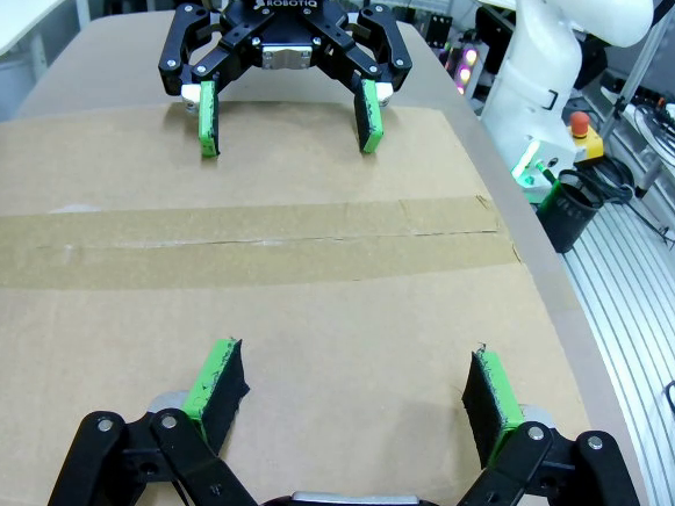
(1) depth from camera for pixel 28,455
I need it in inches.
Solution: Estimated at 4.3 in.
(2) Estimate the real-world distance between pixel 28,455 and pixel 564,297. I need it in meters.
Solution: Roughly 0.392 m.
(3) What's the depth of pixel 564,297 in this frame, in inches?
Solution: Depth: 13.5 in.
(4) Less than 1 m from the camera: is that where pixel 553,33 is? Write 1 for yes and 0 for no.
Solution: 1
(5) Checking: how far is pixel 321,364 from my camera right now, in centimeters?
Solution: The depth is 15.4 cm.
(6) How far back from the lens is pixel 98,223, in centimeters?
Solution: Approximately 18.7 cm.
